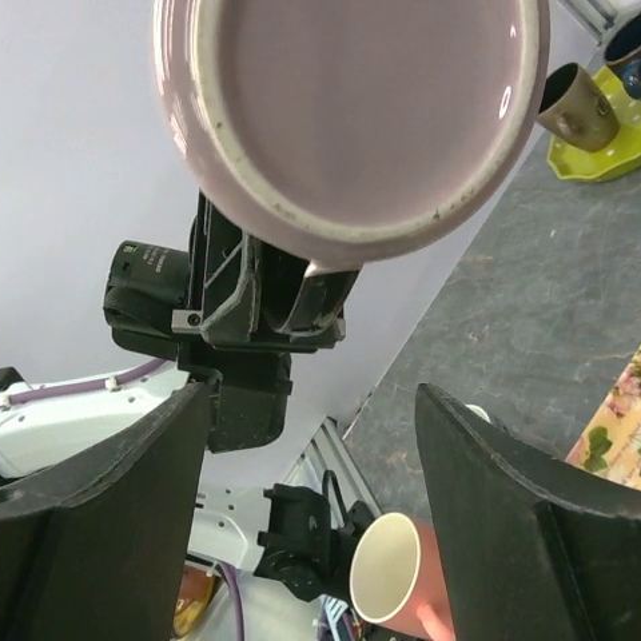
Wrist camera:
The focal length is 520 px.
With two side-by-side cameras at this spot, which would have the smaller pixel offset between views: the glossy lavender ceramic mug at column 346, row 130 or the orange mug at column 397, row 573?
A: the orange mug
B: the glossy lavender ceramic mug
A
To bring the camera into contact with one of the orange mug at column 397, row 573 or the glossy lavender ceramic mug at column 346, row 130, which needs less travel?
A: the glossy lavender ceramic mug
B: the orange mug
A
If the screen darkens row by row starting at the bottom, which of the glossy lavender ceramic mug at column 346, row 130 or the orange mug at column 397, row 573 goes dark first?
A: the glossy lavender ceramic mug
B: the orange mug
B
